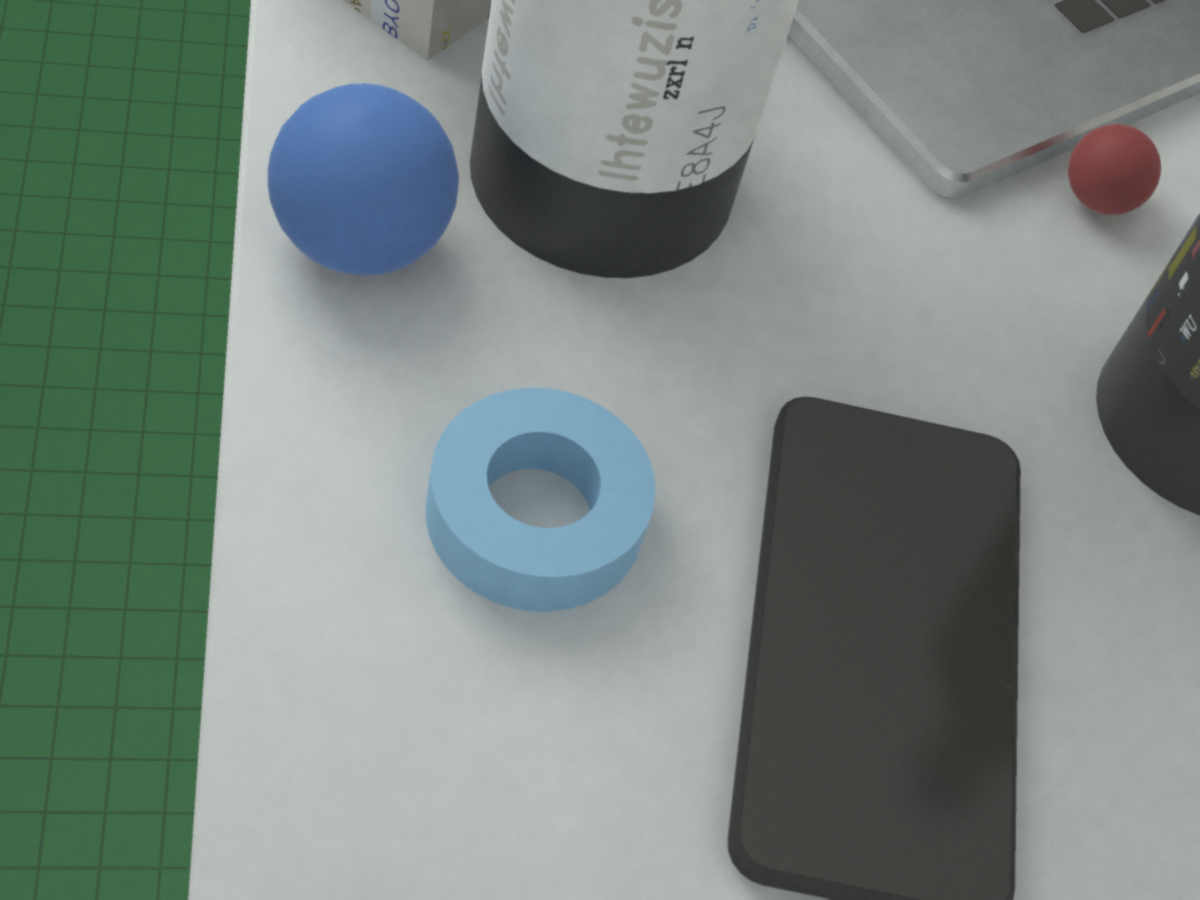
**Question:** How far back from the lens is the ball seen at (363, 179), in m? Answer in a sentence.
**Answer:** The camera sees the ball seen at (363, 179) at a depth of 0.515 m.

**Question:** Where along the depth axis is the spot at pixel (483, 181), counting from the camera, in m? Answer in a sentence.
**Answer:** The range from the camera to the spot at pixel (483, 181) is 0.575 m.

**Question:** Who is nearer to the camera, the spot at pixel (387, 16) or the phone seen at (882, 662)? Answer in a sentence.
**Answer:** Looking at the spot at pixel (387, 16) and the phone seen at (882, 662), the camera sits closer to the phone seen at (882, 662).

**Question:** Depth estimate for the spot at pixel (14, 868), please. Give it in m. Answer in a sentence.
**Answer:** The camera sees the spot at pixel (14, 868) at a depth of 1.274 m.

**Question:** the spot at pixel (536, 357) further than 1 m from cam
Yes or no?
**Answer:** No.

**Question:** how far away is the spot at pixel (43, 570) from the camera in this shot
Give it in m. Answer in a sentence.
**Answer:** The spot at pixel (43, 570) lies at roughly 1.409 m from the camera.

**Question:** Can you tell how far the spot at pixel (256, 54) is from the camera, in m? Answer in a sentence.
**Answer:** The picture puts the spot at pixel (256, 54) at a depth of 0.605 m.

